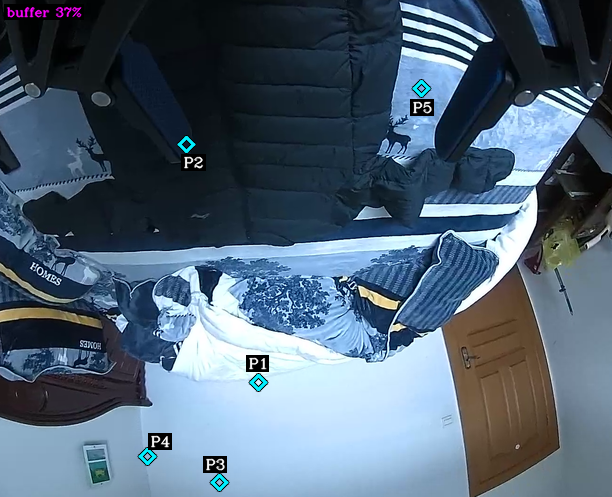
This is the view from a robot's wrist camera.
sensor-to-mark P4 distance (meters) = 1.5
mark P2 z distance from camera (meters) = 0.1
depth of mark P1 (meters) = 1.8
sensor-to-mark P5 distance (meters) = 0.4
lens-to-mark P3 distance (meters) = 1.5
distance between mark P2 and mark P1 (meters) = 2.0
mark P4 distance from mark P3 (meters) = 0.6
